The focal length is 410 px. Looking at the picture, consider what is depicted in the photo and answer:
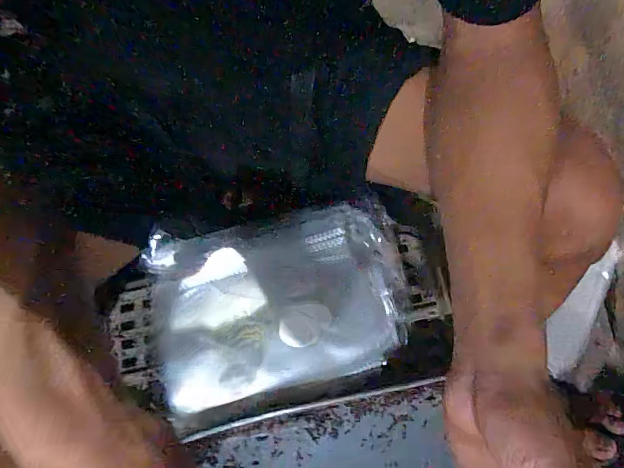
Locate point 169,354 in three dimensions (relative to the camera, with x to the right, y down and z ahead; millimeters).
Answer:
(-135, 114, 408)

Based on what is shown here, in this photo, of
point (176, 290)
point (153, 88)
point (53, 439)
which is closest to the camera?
point (53, 439)

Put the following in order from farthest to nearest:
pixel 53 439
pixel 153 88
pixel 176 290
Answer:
pixel 176 290
pixel 153 88
pixel 53 439

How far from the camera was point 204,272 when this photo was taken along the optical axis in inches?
17.30

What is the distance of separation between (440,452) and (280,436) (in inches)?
6.46

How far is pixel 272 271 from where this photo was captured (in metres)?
0.436

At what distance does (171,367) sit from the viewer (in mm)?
405

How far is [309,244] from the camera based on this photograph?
0.440 m

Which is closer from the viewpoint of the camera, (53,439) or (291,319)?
(53,439)

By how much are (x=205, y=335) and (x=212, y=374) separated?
0.126 feet

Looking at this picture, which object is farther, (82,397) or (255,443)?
(255,443)

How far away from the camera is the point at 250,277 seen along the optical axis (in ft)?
1.432

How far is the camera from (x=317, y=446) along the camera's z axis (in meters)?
0.432

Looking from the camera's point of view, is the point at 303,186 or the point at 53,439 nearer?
the point at 53,439

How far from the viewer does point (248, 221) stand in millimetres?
445

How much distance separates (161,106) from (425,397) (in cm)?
39.0

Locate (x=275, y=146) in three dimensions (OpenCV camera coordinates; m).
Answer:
(-0.038, -0.091, 0.440)

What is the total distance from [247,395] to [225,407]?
2.2cm

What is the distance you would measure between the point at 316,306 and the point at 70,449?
264 millimetres

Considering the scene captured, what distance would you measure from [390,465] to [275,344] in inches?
6.76

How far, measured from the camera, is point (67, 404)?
7.90 inches

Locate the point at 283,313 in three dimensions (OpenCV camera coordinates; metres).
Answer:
(-0.028, 0.080, 0.425)

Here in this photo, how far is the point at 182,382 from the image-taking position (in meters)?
0.401
